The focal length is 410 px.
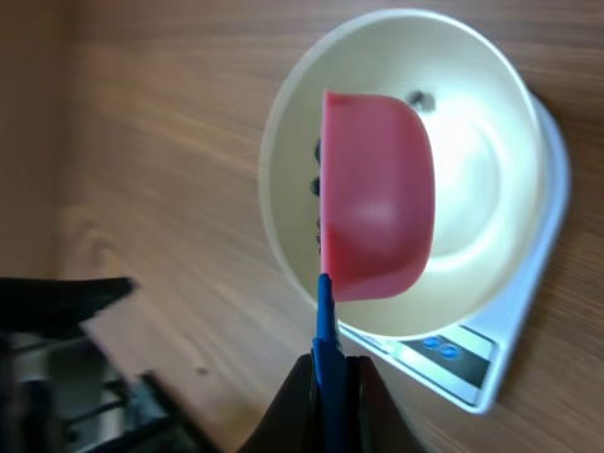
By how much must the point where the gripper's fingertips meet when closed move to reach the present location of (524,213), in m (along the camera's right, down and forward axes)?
(0.108, -0.042, 0.109)

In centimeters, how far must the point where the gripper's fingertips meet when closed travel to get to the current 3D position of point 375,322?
13.8

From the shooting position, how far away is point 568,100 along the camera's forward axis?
0.751 ft

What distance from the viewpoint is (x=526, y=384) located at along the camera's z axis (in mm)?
259

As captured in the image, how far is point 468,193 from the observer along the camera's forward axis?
23.5cm

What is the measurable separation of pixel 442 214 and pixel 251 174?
23.8 cm

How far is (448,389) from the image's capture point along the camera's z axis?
0.917 feet

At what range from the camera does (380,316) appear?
23.1cm

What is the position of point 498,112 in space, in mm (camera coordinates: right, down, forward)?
(105, -61, 209)

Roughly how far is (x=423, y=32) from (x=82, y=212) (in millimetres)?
734

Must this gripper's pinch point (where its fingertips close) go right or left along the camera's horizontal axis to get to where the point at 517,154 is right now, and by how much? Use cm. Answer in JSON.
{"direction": "right", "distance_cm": 10.6}

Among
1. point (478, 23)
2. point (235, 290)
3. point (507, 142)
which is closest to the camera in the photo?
point (507, 142)

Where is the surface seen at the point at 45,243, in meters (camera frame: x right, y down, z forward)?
(-0.514, 0.034, 0.867)

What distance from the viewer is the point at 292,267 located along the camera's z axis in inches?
10.20

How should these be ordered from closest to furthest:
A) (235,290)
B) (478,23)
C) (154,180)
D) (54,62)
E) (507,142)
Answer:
(507,142) < (478,23) < (235,290) < (154,180) < (54,62)

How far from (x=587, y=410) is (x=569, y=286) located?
3.07 inches

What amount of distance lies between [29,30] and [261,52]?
54.0cm

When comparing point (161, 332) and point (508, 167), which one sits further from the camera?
point (161, 332)

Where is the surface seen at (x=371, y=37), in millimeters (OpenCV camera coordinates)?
(37, -101, 213)

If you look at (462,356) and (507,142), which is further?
(462,356)

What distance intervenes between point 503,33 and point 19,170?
834mm

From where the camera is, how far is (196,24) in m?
0.480

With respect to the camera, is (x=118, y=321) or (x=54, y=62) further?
(x=54, y=62)

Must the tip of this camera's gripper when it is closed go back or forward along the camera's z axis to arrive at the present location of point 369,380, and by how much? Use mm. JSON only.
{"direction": "back", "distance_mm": 18}

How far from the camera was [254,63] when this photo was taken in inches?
16.43

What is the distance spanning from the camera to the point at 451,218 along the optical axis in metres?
0.245

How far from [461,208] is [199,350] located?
41.1 centimetres
